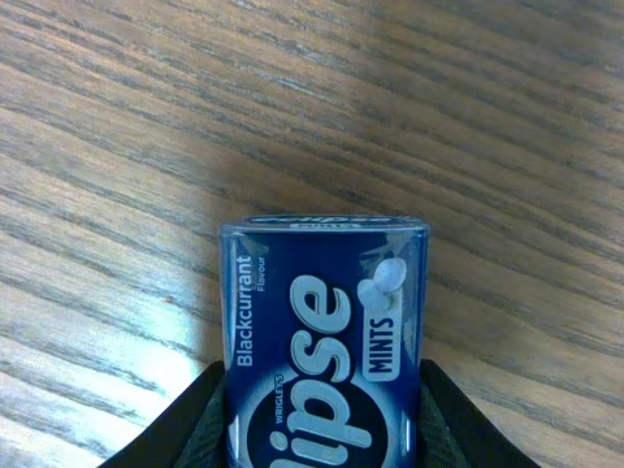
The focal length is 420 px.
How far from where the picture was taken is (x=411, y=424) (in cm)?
7.8

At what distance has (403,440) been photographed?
0.078 meters

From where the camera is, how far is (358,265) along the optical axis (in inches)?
2.93

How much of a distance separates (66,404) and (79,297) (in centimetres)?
2.8

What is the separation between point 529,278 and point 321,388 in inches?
2.25

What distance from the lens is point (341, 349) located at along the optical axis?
0.075 meters

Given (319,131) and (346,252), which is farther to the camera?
(319,131)

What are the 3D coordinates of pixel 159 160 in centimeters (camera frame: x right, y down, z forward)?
(-3.5, -1.7, 9.7)

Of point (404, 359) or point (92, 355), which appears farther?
point (92, 355)

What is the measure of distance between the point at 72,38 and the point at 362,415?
0.332 ft

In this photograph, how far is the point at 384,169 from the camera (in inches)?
3.79

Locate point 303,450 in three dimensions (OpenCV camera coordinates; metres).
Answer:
(-0.002, 0.040, 0.078)

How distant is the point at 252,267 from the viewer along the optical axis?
0.247 feet

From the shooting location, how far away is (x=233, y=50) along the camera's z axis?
0.094 metres

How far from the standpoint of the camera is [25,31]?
95mm

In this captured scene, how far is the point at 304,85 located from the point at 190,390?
6.7 cm

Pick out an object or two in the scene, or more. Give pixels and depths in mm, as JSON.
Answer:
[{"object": "dark blue mint box", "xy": [324, 339], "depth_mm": 75}]
